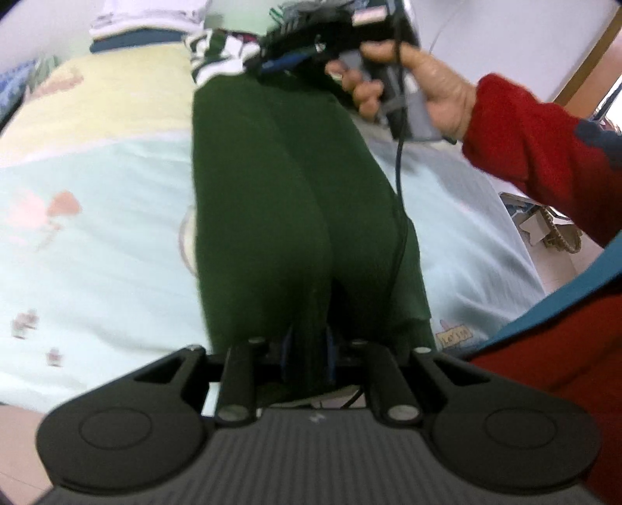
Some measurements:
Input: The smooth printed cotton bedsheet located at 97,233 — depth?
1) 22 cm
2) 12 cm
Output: 1
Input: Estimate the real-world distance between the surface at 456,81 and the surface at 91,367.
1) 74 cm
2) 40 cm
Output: 2
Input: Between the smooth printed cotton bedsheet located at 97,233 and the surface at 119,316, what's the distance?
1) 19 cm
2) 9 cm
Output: 2
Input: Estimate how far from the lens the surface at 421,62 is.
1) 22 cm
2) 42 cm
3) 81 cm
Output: 1
